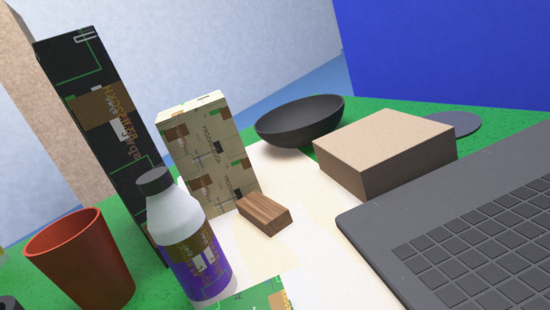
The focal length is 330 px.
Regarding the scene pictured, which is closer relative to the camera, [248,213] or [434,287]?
[434,287]

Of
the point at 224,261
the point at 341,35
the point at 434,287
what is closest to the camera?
the point at 434,287

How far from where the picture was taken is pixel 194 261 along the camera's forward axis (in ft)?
1.00

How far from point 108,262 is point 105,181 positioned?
140.8 cm

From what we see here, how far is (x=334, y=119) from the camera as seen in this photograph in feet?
1.85

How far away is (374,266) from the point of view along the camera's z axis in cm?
30.0

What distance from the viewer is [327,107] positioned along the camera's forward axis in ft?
2.21

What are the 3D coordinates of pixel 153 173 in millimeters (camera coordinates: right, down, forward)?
(-109, 17, 297)

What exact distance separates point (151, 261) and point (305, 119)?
0.41 m

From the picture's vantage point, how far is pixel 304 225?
0.40m

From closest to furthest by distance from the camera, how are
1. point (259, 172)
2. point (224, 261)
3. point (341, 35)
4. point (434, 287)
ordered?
point (434, 287) < point (224, 261) < point (259, 172) < point (341, 35)

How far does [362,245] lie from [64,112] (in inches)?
61.47

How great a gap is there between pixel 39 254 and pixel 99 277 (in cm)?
6.2

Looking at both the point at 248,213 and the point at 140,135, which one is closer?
the point at 140,135

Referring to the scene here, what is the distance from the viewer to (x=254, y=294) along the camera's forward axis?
285mm

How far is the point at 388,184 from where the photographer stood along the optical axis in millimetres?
393

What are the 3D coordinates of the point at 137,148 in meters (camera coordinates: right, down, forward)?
(-0.154, -0.007, 0.371)

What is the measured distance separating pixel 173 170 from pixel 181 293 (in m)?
0.40

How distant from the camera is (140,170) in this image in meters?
0.38

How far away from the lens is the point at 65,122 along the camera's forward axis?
1.48 m

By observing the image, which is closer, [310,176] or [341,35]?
[310,176]

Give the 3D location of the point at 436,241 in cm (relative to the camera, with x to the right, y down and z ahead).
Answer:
(14.7, 7.9, 30.0)

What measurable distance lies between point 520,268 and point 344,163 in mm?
201
